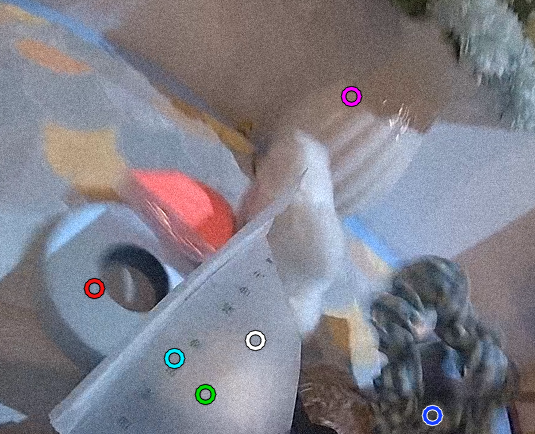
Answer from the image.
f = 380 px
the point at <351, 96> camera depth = 22.9 centimeters
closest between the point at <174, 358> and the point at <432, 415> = the point at <174, 358>
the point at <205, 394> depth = 8.3 centimeters
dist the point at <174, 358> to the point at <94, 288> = 4.5 centimeters
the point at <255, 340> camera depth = 9.7 centimeters
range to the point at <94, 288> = 11.1 centimeters
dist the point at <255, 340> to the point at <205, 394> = 2.1 centimeters
